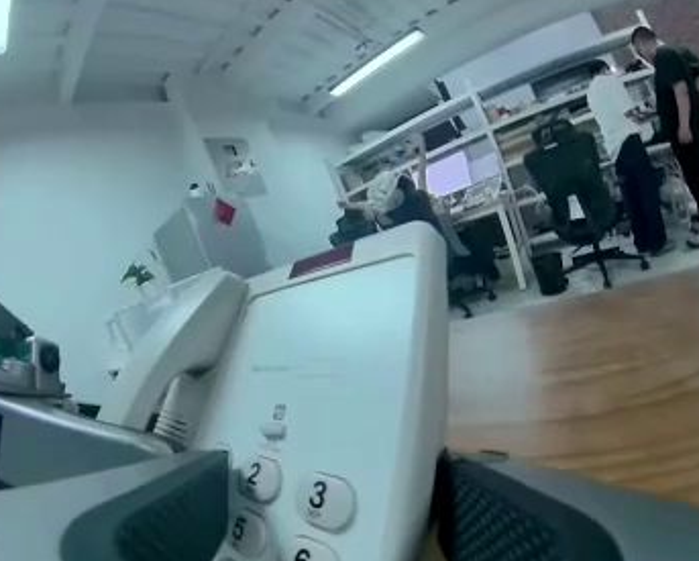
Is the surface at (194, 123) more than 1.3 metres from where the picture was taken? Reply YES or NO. YES
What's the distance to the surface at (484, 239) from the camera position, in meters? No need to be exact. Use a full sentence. The depth of the surface at (484, 239) is 2.1 metres.
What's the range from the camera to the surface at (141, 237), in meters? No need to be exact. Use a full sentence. The distance between the lens and the surface at (141, 237) is 1.9 metres.
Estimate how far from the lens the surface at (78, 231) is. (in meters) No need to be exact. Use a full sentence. In this image, the depth of the surface at (78, 231) is roughly 1.6 metres.
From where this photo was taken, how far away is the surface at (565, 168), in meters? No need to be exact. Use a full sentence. From the viewpoint of this photo, the surface at (565, 168) is 1.7 metres away.
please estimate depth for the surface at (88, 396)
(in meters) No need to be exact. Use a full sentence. The photo places the surface at (88, 396) at a depth of 1.4 metres.
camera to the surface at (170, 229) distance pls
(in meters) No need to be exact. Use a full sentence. The surface at (170, 229) appears at a camera distance of 1.8 metres.
